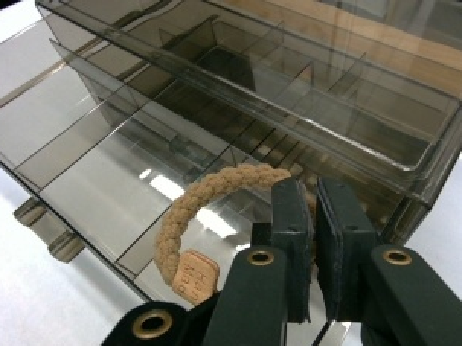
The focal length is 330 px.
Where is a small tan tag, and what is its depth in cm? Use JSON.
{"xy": [197, 275], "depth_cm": 8.7}
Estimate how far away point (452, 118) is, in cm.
12.8
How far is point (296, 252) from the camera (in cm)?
7.7
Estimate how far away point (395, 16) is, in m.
0.194
